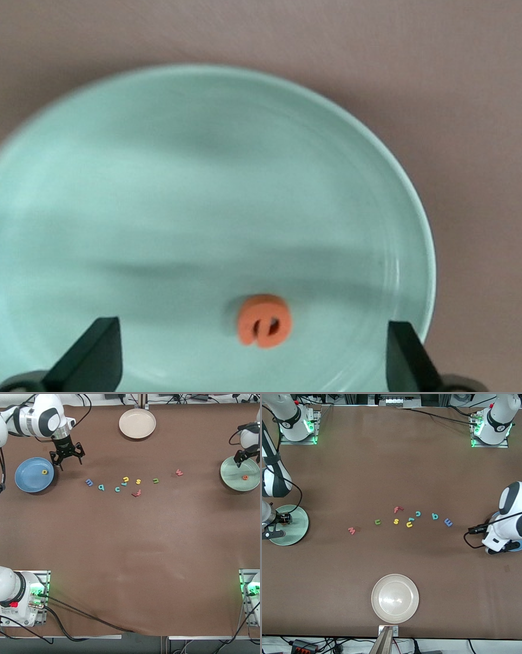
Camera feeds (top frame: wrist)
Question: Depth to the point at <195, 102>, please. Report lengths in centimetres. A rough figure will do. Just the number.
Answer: 18

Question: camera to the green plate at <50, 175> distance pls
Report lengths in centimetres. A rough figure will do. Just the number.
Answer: 19

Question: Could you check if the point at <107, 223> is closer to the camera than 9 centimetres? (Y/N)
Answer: N

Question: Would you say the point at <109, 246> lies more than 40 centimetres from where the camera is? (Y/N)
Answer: N

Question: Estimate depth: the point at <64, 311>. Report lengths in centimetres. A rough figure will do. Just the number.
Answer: 21

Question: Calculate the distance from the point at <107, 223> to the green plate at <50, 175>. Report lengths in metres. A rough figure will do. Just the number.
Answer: 0.03

